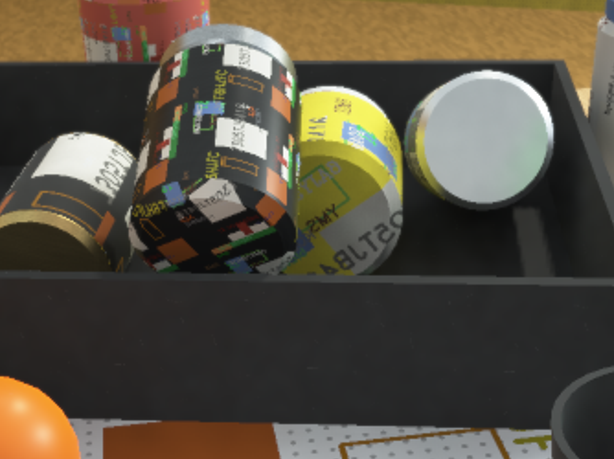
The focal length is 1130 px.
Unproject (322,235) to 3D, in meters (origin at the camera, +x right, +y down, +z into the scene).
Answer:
(0.008, 0.004, 0.606)

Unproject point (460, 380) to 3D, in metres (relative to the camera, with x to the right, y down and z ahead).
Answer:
(0.068, 0.067, 0.500)

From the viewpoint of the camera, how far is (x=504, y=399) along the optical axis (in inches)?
19.78

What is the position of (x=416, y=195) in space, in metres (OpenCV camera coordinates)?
(0.070, -0.021, 0.733)

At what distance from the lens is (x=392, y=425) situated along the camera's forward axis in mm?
513

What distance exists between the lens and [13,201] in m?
0.57

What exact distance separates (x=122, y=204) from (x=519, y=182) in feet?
0.70

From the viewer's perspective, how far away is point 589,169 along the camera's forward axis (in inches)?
23.42

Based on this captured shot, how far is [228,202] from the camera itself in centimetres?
48.9

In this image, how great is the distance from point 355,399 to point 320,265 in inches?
4.79

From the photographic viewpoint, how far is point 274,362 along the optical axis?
502 mm

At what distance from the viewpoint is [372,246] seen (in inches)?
23.90

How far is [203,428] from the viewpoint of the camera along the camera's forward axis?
0.52 meters

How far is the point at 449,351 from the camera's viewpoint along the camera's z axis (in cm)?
49.3
